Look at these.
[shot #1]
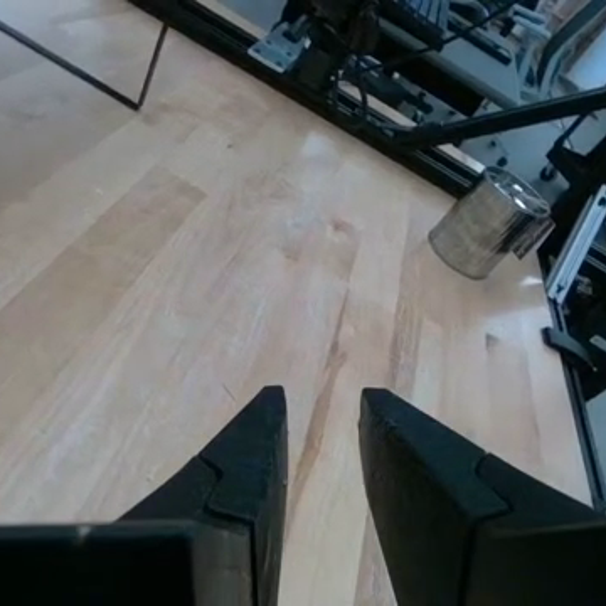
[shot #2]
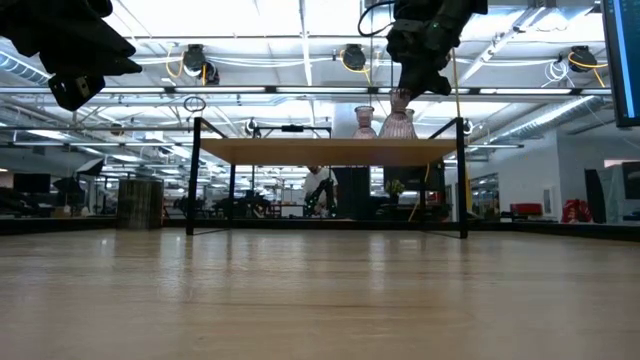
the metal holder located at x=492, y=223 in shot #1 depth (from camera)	0.53 meters
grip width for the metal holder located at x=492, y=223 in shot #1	0.11 meters
